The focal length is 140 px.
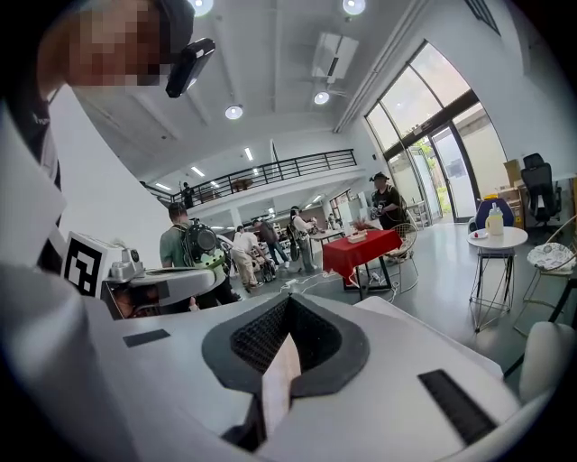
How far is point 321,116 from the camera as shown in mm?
4747

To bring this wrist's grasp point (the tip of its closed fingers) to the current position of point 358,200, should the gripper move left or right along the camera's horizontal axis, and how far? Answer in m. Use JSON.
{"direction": "right", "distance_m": 2.749}

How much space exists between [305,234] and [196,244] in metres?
2.351

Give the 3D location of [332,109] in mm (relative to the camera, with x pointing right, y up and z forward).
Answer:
(1783, 4946, 4630)

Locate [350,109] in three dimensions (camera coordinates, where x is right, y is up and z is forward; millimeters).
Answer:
(2082, 4041, 3660)

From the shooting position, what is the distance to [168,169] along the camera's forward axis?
4613 mm

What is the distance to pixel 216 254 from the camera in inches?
44.20

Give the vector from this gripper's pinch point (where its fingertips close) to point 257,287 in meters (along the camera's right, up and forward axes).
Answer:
(-0.756, -1.374, 2.866)

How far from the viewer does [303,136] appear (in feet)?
16.215

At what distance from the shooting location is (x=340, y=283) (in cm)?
204.1

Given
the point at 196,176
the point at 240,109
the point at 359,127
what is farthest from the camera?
the point at 196,176

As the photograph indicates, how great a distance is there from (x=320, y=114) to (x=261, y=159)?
368.2cm

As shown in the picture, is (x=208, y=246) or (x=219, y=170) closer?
(x=208, y=246)

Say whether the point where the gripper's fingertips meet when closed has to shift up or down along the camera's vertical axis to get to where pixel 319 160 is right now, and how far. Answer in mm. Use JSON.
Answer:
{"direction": "up", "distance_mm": 2606}

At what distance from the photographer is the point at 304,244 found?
10.129ft

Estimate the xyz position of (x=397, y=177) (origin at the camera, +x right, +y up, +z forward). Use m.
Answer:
(3.431, 1.565, 3.594)

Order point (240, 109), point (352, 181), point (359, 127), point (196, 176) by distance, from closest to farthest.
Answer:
point (240, 109) < point (359, 127) < point (352, 181) < point (196, 176)

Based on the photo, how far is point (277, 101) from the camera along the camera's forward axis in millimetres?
3981

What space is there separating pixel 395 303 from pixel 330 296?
2.845 ft

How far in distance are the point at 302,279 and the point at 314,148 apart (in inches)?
188.72

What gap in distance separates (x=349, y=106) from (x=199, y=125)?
5713 mm

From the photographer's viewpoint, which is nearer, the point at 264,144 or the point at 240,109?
the point at 240,109

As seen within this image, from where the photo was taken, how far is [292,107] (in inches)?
172.14

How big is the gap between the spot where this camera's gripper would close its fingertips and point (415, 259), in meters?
2.712

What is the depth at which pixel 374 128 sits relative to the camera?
3.710m

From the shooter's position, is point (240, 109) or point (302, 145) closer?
point (240, 109)

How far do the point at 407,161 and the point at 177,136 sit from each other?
8452 mm
